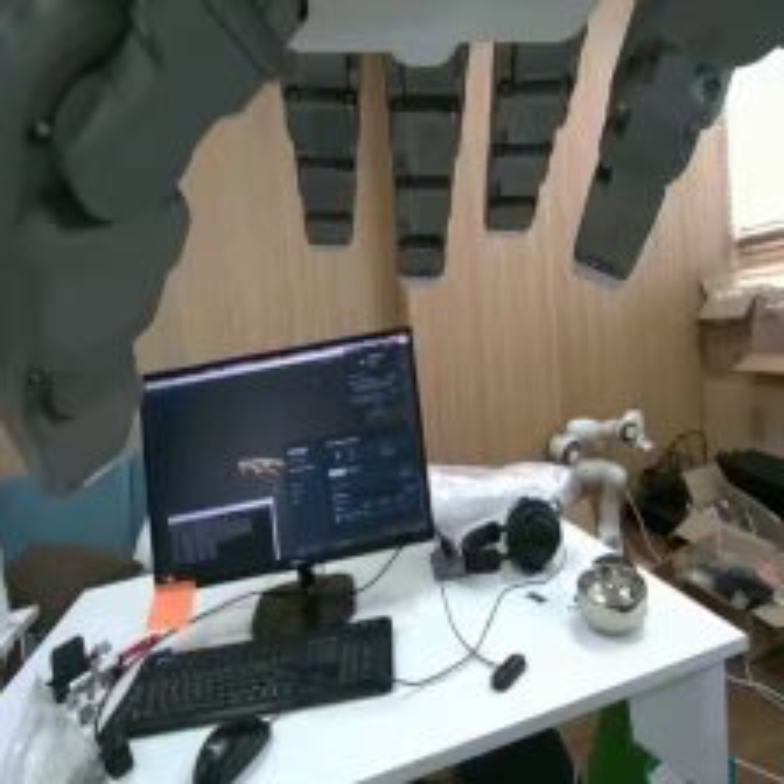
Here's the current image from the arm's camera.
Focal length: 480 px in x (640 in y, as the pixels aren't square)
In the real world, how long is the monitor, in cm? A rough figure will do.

53

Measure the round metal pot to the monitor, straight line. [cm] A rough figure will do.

59

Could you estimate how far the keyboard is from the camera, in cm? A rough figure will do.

77

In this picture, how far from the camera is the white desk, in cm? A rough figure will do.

77

